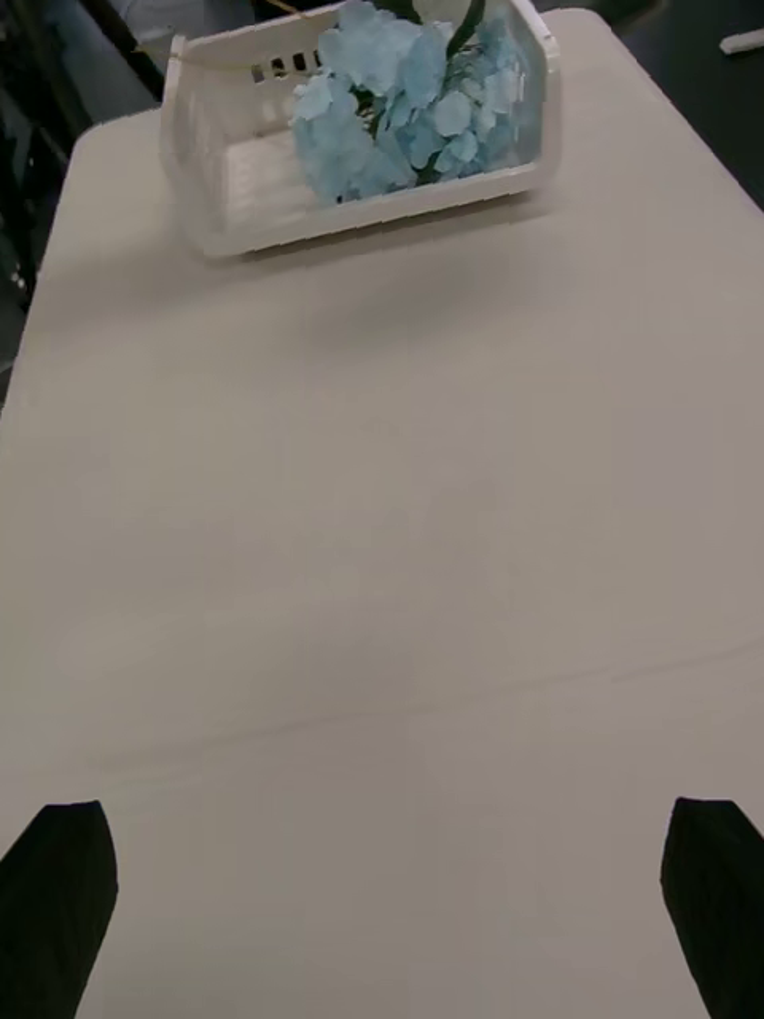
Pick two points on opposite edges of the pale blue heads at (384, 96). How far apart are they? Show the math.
Actual span ≈ 23.3 cm
Endpoints: (292, 117), (528, 64)
Span in pixels = √((528 - 292)² + (117 - 64)²) = 242 px
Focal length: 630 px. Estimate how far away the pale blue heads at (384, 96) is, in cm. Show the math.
Depth = focal length · actual span / span in pixels = 630 · 23.3 / 242 = 60.7 cm
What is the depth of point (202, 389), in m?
0.558
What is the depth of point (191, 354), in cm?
58.6
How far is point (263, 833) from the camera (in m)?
0.353
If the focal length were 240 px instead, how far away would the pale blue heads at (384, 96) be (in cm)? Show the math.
Depth = focal length · actual span / span in pixels = 240 · 23.3 / 242 = 23.1 cm
